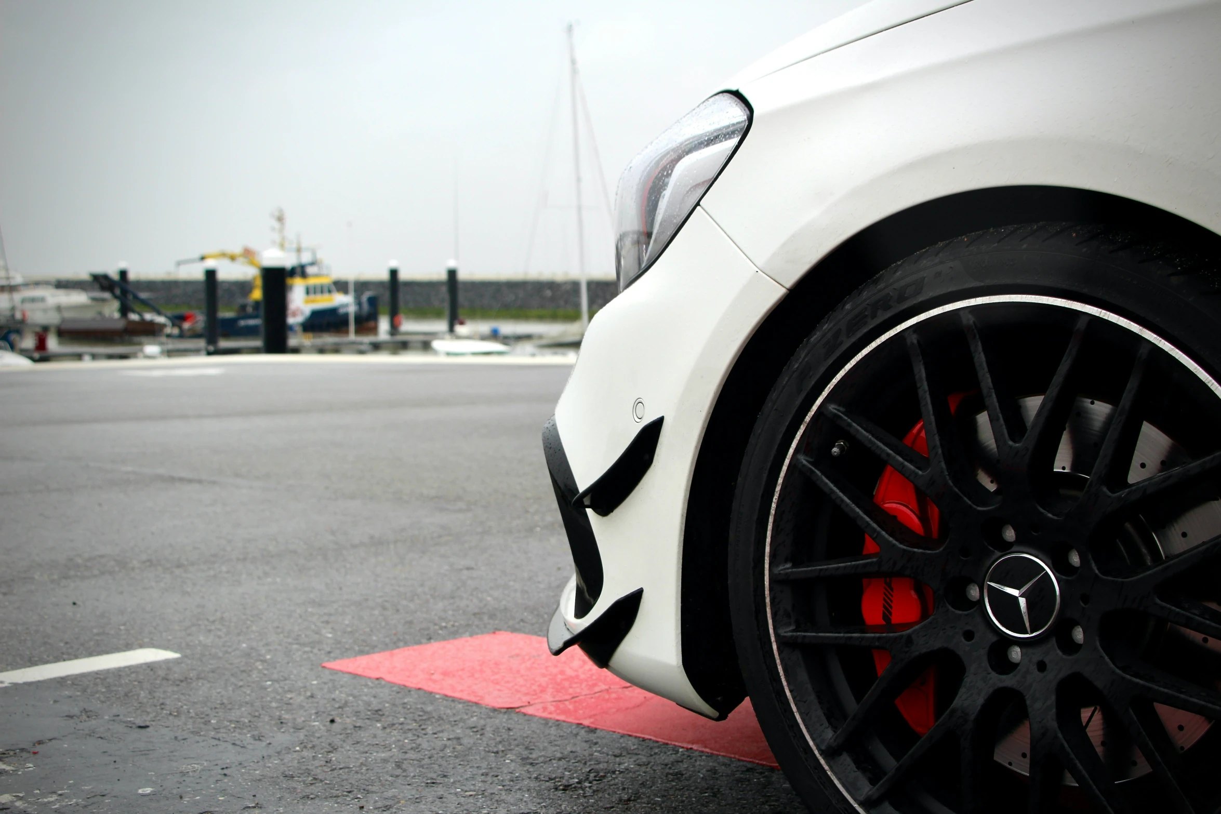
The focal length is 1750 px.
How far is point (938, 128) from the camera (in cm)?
144.4
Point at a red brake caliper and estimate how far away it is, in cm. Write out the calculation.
Location: (905, 588)
Endpoints: (907, 722), (917, 423)
Apparent span = √((917 − 907)² + (722 − 423)²) = 299 px
Actual span ≈ 26.2 cm
Distance = focal length × actual span / apparent span = 1750 × 26.2 / 299 = 153.3 cm
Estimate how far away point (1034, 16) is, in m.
1.410
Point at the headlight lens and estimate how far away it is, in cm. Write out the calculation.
Location: (672, 181)
Endpoints: (615, 274), (733, 95)
Apparent span = √((733 − 615)² + (274 − 95)²) = 214 px
Actual span ≈ 20.6 cm
Distance = focal length × actual span / apparent span = 1750 × 20.6 / 214 = 168.5 cm
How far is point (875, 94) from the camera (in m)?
1.501
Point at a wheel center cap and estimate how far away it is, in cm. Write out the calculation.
Location: (1021, 596)
Endpoints: (1010, 554), (1033, 637)
Apparent span = √((1033 − 1010)² + (637 − 554)²) = 86 px
Actual span ≈ 6.8 cm
Distance = focal length × actual span / apparent span = 1750 × 6.8 / 86 = 138.4 cm
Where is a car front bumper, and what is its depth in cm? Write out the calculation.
Location: (604, 421)
Endpoints: (611, 670), (699, 209)
Apparent span = √((699 − 611)² + (670 − 209)²) = 469 px
Actual span ≈ 44.1 cm
Distance = focal length × actual span / apparent span = 1750 × 44.1 / 469 = 164.6 cm
